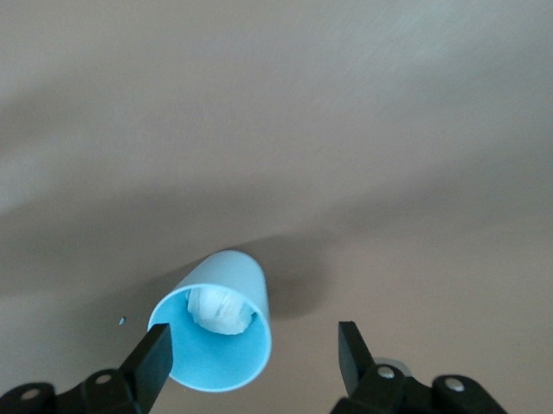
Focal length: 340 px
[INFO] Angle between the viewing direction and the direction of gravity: 14°
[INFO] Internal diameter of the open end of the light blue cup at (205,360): 7 cm
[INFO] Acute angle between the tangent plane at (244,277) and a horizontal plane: 81°
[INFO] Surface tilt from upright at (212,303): 87°
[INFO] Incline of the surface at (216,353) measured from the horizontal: 86°
